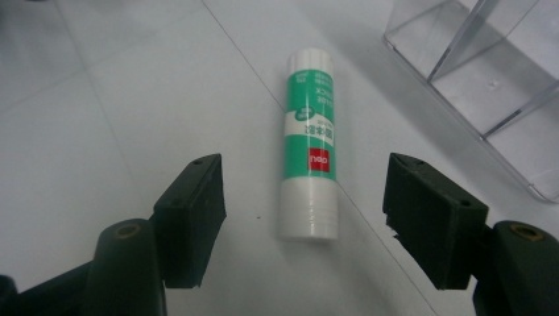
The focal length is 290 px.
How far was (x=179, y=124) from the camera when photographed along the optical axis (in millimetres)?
168

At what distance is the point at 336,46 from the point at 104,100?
14.9cm

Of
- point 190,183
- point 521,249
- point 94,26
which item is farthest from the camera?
point 94,26

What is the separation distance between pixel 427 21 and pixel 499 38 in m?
0.040

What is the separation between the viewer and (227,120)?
0.545ft

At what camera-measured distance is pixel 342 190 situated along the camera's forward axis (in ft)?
0.477

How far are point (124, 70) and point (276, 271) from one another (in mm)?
157

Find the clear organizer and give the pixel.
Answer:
(489, 79)

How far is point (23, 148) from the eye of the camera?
170 millimetres

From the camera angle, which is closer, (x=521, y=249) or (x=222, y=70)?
(x=521, y=249)

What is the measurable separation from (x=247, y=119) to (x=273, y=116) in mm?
15

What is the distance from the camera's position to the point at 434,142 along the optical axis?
15.0cm

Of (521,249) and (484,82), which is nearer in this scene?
(521,249)

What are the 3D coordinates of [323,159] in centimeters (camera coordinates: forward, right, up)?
(12.7, 2.0, -0.1)

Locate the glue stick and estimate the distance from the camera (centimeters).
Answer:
[310, 140], 12.9 centimeters

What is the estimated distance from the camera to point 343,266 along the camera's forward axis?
0.435 feet

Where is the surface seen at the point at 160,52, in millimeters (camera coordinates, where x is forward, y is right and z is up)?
(188, -78, 70)

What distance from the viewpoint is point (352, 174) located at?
0.485 ft

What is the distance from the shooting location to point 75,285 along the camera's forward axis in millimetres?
59
